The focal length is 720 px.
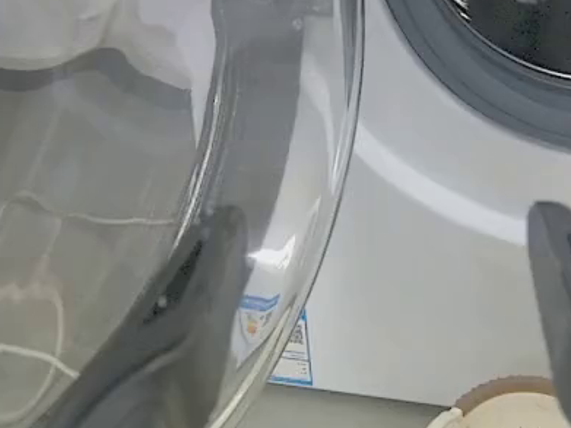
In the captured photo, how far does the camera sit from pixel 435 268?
557 mm

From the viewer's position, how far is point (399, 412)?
2.289 ft

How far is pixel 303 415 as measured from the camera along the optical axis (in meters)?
0.709

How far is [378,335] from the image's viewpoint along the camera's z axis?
0.623 meters

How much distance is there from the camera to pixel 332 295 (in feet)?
1.992

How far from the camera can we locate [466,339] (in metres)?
0.595

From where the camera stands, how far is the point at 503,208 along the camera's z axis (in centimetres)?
52.1
